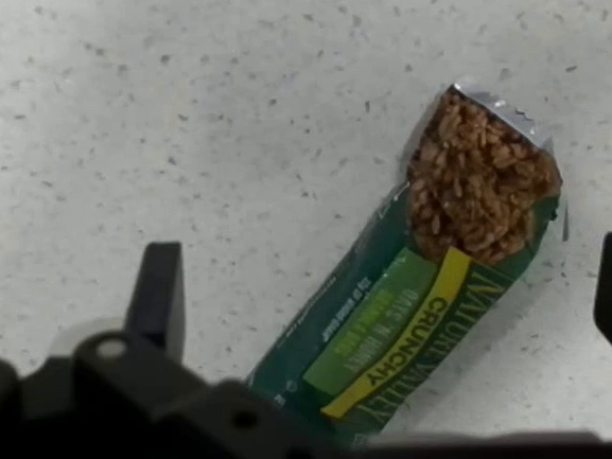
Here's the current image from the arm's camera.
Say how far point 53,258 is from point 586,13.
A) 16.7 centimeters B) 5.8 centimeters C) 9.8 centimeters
A

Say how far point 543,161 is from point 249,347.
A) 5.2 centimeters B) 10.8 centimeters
B

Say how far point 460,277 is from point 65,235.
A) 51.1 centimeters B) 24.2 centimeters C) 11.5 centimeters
C

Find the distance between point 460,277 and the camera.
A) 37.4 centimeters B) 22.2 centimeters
B

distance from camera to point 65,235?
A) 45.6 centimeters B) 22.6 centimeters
B

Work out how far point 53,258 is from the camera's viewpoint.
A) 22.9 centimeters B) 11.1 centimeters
A

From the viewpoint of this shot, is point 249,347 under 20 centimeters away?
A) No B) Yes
A

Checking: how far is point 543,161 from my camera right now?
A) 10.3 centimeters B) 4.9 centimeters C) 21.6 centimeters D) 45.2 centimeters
C

